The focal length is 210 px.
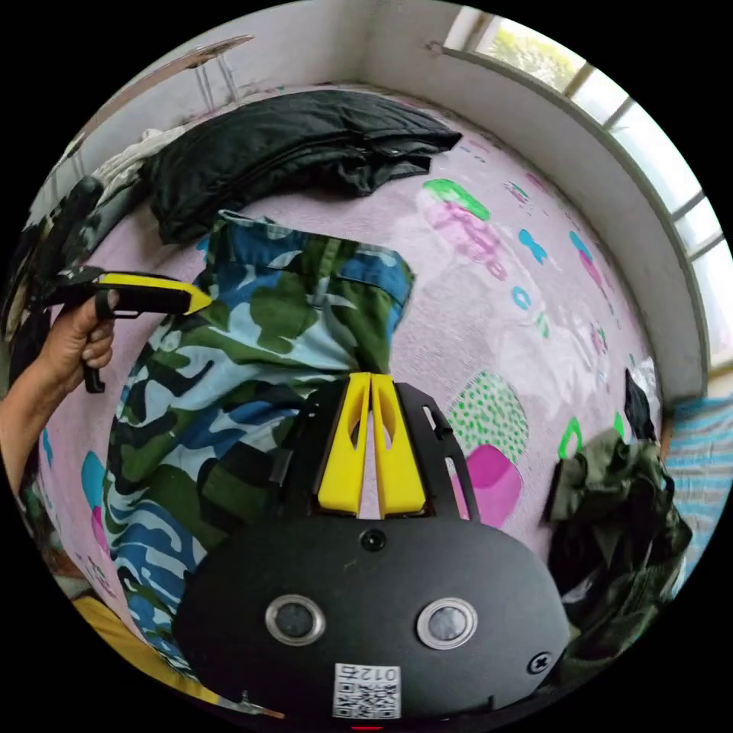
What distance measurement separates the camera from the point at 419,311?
0.809 feet

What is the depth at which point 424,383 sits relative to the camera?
0.757 ft

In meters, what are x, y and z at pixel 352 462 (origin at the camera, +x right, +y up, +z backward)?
(-0.006, -0.030, -0.071)

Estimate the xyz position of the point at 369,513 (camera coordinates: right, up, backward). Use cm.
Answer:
(0.1, -14.8, -20.1)

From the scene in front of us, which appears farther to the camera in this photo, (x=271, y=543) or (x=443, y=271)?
(x=443, y=271)

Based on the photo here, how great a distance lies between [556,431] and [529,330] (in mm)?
172

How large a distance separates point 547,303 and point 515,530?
15.50 inches

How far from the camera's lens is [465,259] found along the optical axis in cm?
27.9

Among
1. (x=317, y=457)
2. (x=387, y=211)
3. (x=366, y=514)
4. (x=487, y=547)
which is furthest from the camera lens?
(x=387, y=211)

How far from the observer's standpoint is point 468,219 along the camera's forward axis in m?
0.303

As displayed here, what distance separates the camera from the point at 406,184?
0.294 meters

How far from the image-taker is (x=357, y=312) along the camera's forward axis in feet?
0.630

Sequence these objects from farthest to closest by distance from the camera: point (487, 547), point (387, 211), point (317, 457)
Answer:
point (387, 211) → point (317, 457) → point (487, 547)

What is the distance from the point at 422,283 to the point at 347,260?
0.109 m

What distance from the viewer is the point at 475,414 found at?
236mm

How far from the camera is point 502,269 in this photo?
29.3cm

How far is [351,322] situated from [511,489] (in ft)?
0.983

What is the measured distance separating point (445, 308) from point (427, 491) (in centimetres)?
24.2

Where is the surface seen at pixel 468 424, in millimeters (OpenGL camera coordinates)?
(118, -59, -232)

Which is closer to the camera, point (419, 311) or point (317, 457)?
point (317, 457)

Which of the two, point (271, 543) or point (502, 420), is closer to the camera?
point (271, 543)

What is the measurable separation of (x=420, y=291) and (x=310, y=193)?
0.781 ft

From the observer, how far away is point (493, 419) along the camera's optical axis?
0.240 meters
